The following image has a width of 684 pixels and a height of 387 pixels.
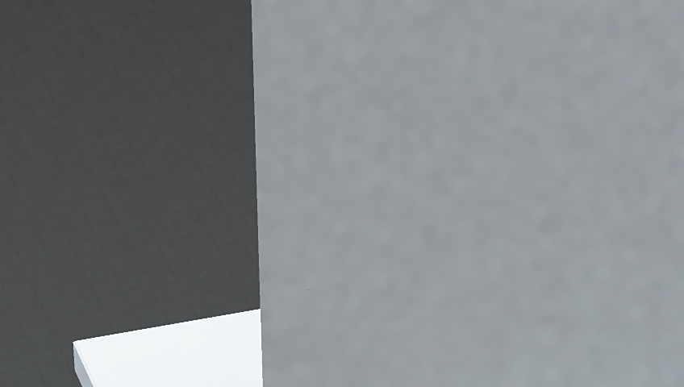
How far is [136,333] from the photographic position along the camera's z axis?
240.1cm

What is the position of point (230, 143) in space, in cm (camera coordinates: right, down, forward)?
(-16.3, -7.3, 446.0)

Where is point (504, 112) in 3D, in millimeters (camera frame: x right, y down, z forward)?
(97, -48, 1824)

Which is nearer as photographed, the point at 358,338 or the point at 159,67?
the point at 358,338

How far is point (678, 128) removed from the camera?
1.802 metres

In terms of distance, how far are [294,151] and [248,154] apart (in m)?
2.563

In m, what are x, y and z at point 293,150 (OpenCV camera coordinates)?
(-0.030, -0.026, 1.870)

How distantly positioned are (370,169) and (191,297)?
2230mm

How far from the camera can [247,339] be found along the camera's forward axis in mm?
2390

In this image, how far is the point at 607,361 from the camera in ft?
6.202

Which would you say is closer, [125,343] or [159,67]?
[125,343]

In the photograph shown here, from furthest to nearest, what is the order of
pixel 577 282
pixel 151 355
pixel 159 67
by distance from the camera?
pixel 159 67 > pixel 151 355 > pixel 577 282

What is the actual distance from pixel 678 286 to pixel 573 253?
2.64 inches

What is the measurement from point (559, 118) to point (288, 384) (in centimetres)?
27.1

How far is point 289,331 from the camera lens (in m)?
1.934

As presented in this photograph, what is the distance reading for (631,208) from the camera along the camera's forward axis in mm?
1835

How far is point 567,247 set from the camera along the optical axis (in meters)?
1.858

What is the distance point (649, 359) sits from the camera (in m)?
1.883

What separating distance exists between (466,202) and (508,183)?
31 mm

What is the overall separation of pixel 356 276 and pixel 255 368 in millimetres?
464

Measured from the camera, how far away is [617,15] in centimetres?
177.6

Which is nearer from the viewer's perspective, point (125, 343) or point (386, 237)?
point (386, 237)

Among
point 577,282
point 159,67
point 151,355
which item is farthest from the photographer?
point 159,67
